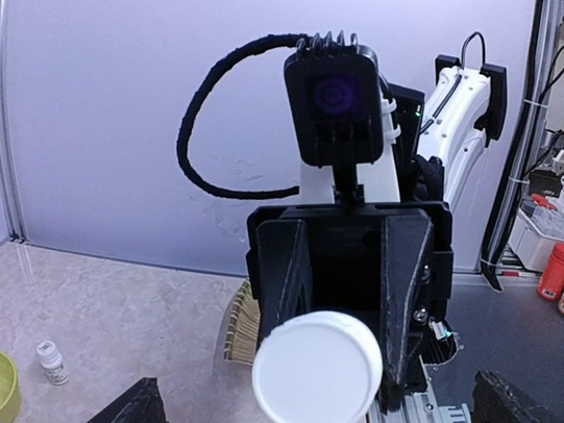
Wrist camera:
- From the camera's view, which way should the small white bottle seen at (47,351) not be slid if it is meant to get closer to the lid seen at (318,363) sideways: right or left? Return JSON.
- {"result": "left"}
- To get the small white bottle seen at (47,351) farther from the gripper, should someone slide it right or left in the camera image? Return JSON.
- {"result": "left"}
- If a depth cutoff kept only the closer of the small white bottle seen at (47,351) and the lid, would the small white bottle seen at (47,351) be cut out? Return JSON.
- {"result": "yes"}
